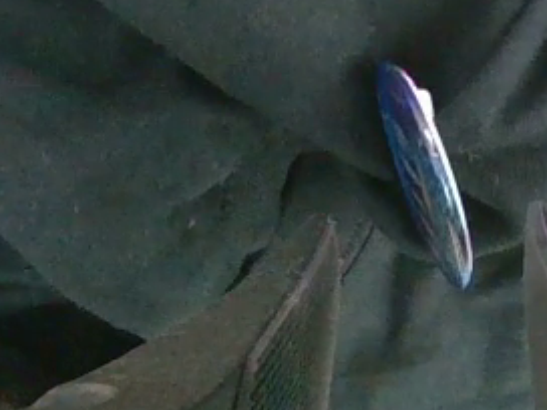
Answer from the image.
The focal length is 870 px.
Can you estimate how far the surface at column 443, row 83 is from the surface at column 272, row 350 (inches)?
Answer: 2.9
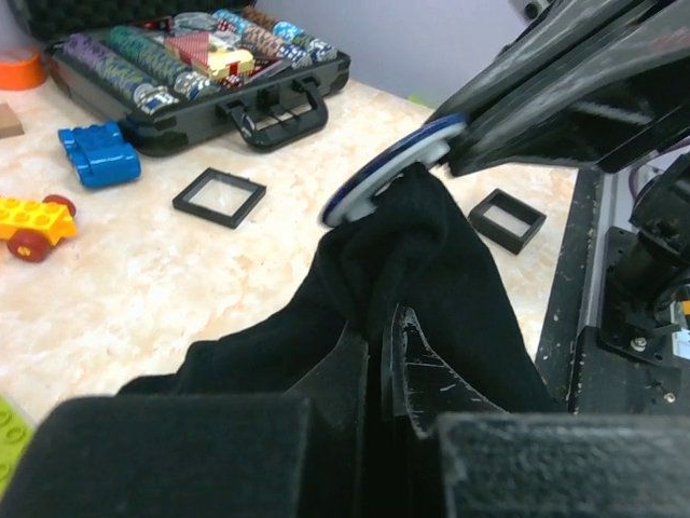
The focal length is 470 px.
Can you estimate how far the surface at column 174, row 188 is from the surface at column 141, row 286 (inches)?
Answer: 5.4
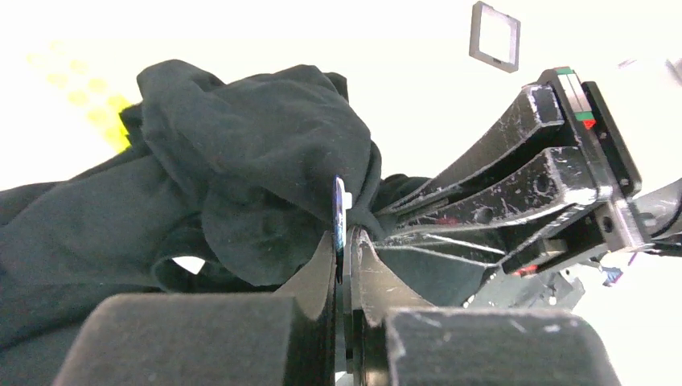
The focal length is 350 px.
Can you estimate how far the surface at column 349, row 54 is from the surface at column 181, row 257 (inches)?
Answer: 9.2
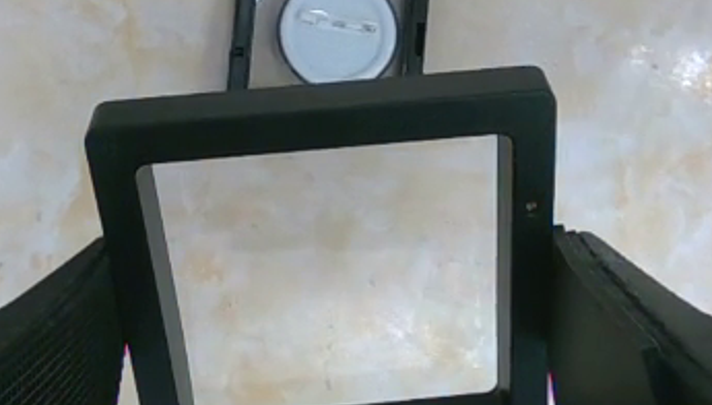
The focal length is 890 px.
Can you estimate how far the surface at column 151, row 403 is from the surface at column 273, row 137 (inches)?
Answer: 2.0
